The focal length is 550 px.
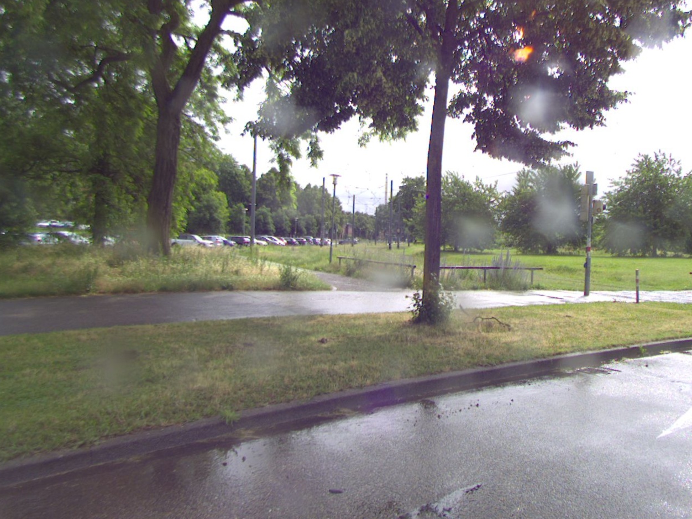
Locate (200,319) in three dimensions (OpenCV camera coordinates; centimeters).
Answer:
(-237, 95, 931)

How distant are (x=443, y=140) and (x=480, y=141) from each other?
6.23 ft

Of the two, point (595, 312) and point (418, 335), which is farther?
point (595, 312)

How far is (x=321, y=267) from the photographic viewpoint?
24.6 metres

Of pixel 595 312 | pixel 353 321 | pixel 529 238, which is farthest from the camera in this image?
pixel 529 238

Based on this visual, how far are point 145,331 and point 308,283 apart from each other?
699cm

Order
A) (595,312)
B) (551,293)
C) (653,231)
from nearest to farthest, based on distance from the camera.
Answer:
1. (595,312)
2. (551,293)
3. (653,231)

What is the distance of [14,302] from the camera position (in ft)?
35.5

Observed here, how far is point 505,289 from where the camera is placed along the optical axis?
703 inches

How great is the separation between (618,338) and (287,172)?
10.3 meters

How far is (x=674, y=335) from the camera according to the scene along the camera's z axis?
8378 millimetres

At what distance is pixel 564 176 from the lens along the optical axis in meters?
54.4

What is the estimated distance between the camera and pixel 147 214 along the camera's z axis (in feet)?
54.4

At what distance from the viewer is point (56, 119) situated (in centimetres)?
2142

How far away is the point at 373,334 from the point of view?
801 cm

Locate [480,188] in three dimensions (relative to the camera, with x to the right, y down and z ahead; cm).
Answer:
(1491, -758, 5928)

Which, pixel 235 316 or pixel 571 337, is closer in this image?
pixel 571 337

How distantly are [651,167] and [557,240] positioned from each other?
438 inches

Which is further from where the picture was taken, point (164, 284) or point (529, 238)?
point (529, 238)

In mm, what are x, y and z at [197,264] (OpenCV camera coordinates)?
(-3944, 124, 15202)

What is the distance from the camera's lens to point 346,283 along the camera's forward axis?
1781 cm

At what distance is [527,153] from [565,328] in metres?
2.97

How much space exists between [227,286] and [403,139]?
5.50 m
